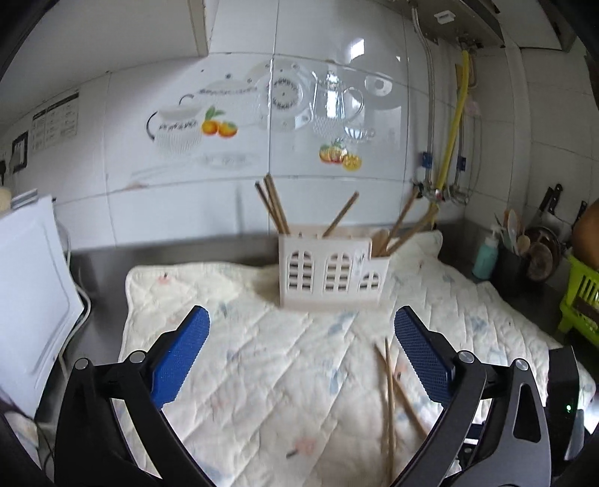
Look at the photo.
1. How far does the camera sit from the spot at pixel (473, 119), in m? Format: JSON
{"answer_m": 0.529}
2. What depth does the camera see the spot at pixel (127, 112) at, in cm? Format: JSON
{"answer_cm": 27.8}
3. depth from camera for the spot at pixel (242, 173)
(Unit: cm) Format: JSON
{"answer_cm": 40.1}
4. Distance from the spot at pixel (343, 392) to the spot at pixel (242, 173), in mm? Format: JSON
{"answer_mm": 387}
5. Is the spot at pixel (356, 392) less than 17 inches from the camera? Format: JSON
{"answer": true}
